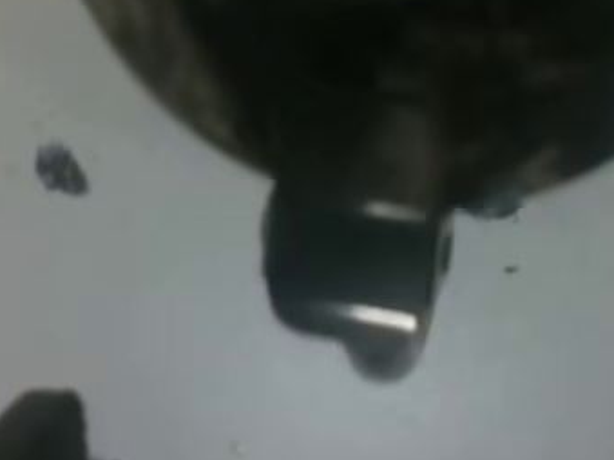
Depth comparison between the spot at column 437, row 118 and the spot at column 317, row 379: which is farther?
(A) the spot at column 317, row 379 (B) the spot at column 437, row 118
(A)

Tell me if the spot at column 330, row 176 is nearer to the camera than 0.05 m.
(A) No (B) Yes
(A)

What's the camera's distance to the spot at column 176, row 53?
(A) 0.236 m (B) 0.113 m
(B)

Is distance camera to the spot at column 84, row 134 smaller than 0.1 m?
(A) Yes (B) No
(B)

